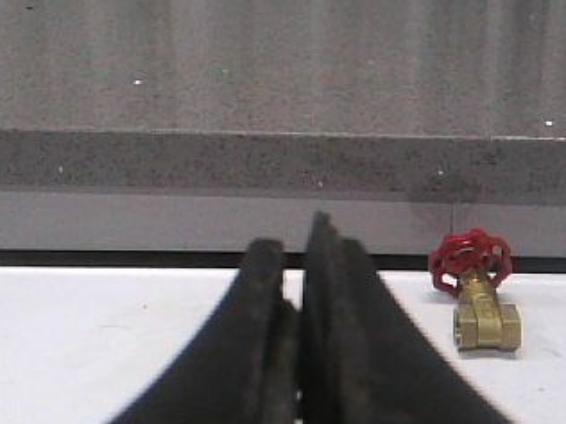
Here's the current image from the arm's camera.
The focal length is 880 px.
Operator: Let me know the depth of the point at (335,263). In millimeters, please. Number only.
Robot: 115
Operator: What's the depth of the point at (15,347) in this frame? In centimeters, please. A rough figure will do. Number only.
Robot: 51
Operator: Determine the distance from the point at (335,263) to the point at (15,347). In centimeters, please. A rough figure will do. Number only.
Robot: 43
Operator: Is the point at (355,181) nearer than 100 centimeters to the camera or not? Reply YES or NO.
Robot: YES
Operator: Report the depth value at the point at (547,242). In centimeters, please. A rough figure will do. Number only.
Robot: 60
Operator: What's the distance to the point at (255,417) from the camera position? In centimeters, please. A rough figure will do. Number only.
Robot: 8
